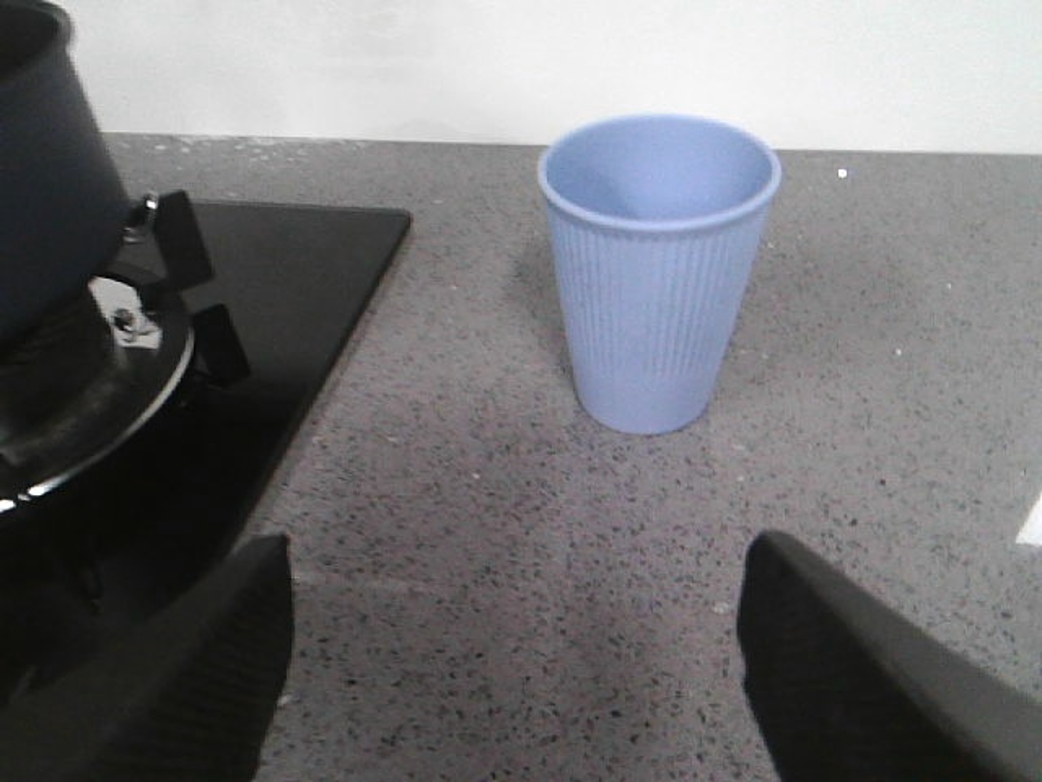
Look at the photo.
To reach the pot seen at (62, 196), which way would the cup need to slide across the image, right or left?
left

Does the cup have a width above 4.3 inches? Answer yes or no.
no

